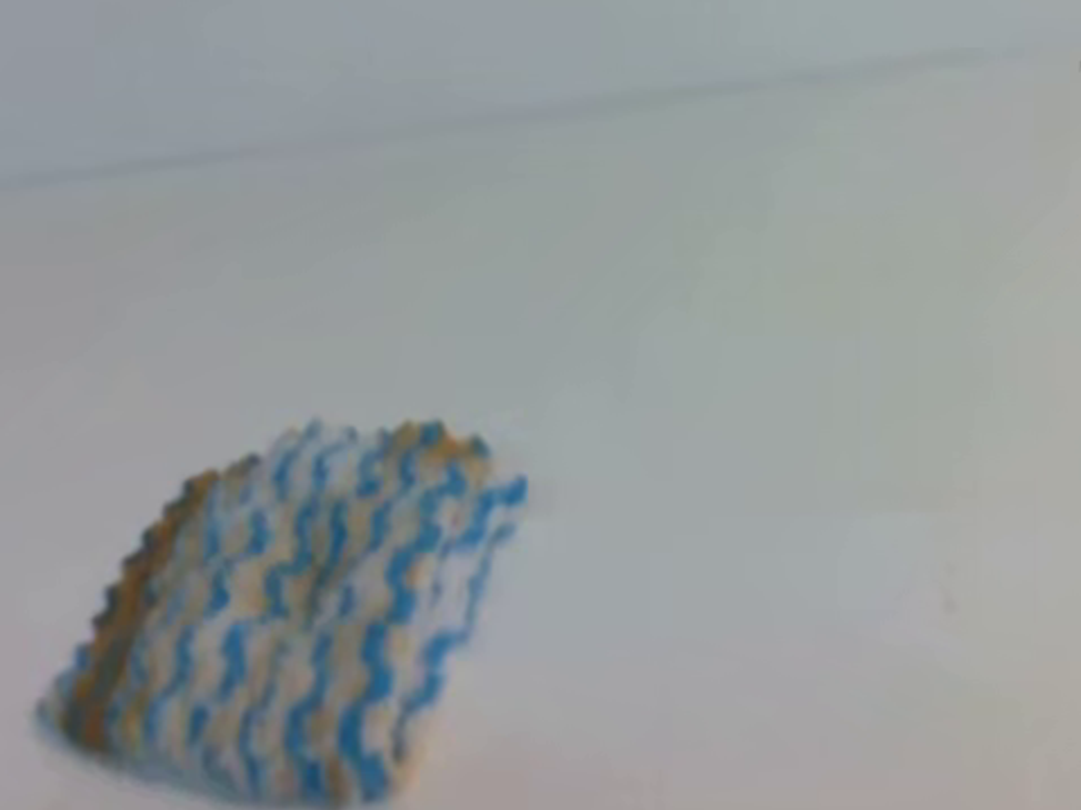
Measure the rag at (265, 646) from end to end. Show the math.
True size ≈ 10.4 cm
Edge pixels: (194, 788), (373, 431)
Apparent size = √((373 - 194)² + (788 - 431)²) = 399 px
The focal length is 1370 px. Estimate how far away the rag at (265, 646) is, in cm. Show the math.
Depth = focal length · true size / apparent size = 1370 · 10.4 / 399 = 35.7 cm
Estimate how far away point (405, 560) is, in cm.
33.3
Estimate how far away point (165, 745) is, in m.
0.310
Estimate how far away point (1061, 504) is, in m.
0.362
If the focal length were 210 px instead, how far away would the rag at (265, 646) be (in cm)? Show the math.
Depth = focal length · true size / apparent size = 210 · 10.4 / 399 = 5.5 cm
